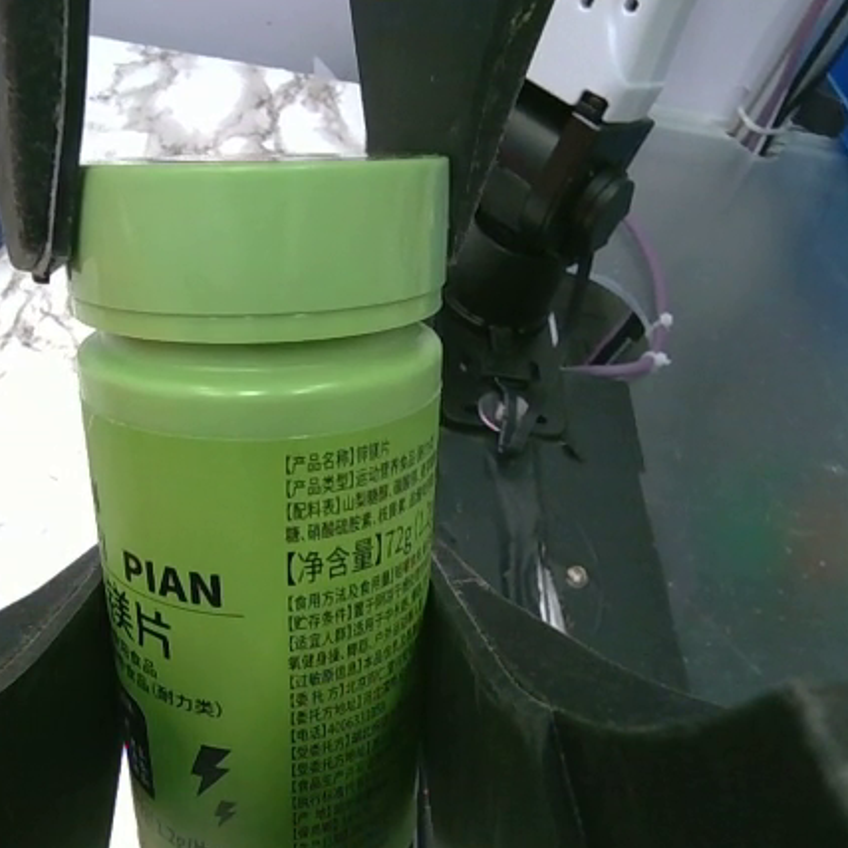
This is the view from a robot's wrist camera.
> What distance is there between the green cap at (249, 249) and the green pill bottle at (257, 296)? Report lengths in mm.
5
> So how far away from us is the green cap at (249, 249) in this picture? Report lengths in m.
0.079
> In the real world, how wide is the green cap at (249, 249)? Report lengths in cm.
1.8
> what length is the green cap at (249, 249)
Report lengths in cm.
4.2
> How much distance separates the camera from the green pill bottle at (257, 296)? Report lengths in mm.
81
